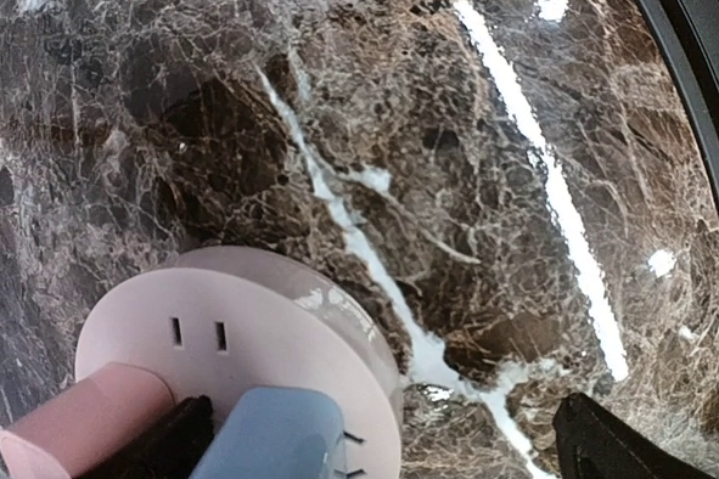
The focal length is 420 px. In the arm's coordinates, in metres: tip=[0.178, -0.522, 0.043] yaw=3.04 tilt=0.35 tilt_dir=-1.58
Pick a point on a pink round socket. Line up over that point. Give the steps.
Pink round socket: pixel (243, 337)
Going straight down, the gripper lands at: (389, 425)
Gap right in the picture ≈ -0.035 m
Gap up in the picture ≈ 0.024 m
Picture right, in the arm's axes = (cos(yaw), sin(yaw)) = (cos(3.04), sin(3.04)) = (-0.995, 0.101)
Picture up, in the arm's axes = (-sin(yaw), cos(yaw)) = (-0.101, -0.995)
Move = gap right · picture right + gap up · picture up = -0.035 · (-0.995, 0.101) + 0.024 · (-0.101, -0.995) = (0.032, -0.027) m
Target = tip + move = (0.178, -0.522) + (0.032, -0.027) = (0.210, -0.549) m
Distance to move = √(0.032² + (-0.027)²) = 0.042 m
Lined up to begin with (within 0.02 m)? 0.042 ≥ 0.02, so no
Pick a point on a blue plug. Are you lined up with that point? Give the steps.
Blue plug: pixel (276, 441)
Going straight down, the gripper lands at: (389, 425)
Gap right in the picture ≈ -0.022 m
Gap up in the picture ≈ 0.010 m (measured in the arm's xy plane; from this camera angle, the point appears below the landing spot)
Picture right, in the arm's axes = (cos(yaw), sin(yaw)) = (cos(3.04), sin(3.04)) = (-0.995, 0.101)
Picture up, in the arm's axes = (-sin(yaw), cos(yaw)) = (-0.101, -0.995)
Move = gap right · picture right + gap up · picture up = -0.022 · (-0.995, 0.101) + 0.010 · (-0.101, -0.995) = (0.021, -0.012) m
Target = tip + move = (0.178, -0.522) + (0.021, -0.012) = (0.199, -0.534) m
Distance to move = √(0.021² + (-0.012)²) = 0.024 m
Lined up (within 0.02 m)? 0.024 ≥ 0.02, so no
